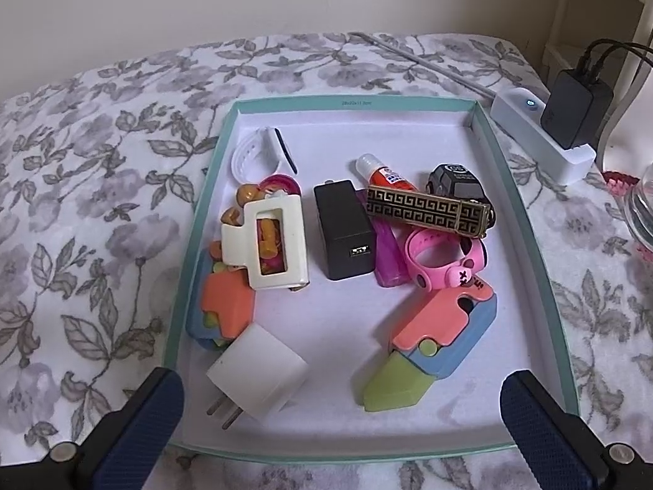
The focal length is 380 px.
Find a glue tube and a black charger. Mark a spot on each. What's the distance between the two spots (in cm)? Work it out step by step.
Glue tube: at (385, 174), depth: about 27.3 cm
Black charger: at (345, 228), depth: about 22.1 cm
Difference across the image: about 5.3 cm
Depth difference = 27.3 - 22.1 = 5.2 cm
Distance = sqrt(difference across the image^2 + depth difference^2) = sqrt(5.3^2 + 5.2^2) = 7.4 cm
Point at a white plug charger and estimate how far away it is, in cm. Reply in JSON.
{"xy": [261, 371], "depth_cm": 18.9}
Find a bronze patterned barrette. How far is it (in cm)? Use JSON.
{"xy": [429, 209], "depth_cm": 22.7}
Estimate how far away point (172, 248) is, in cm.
27.0
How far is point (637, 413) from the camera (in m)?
0.186
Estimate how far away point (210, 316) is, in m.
0.215
